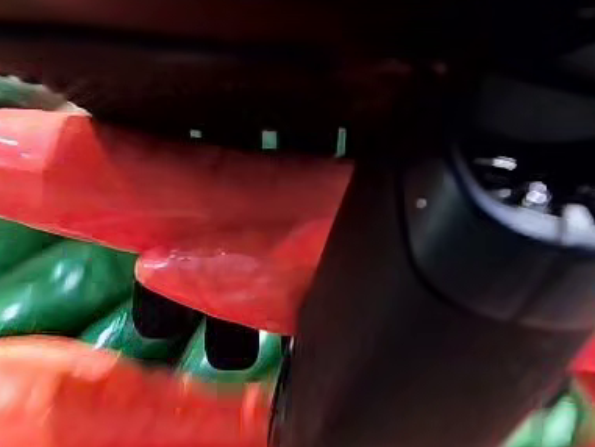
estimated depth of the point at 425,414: 0.061 metres
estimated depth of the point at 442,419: 0.060 metres
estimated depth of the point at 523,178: 0.050 metres
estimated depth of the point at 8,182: 0.100 metres
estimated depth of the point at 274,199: 0.096 metres
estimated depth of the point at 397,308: 0.053 metres
